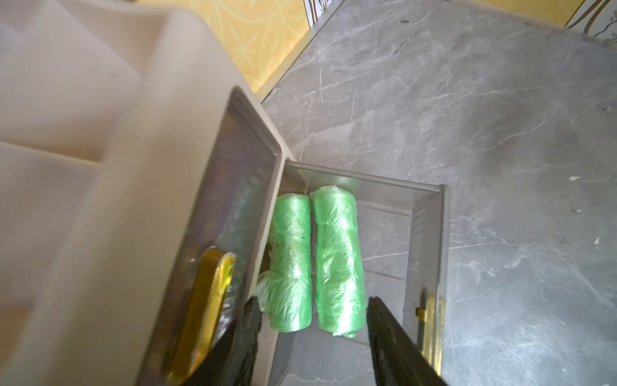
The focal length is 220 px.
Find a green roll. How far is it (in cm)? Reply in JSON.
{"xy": [341, 294], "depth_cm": 16.1}
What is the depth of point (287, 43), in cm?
40.7
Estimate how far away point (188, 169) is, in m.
0.079
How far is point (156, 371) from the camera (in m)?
0.078
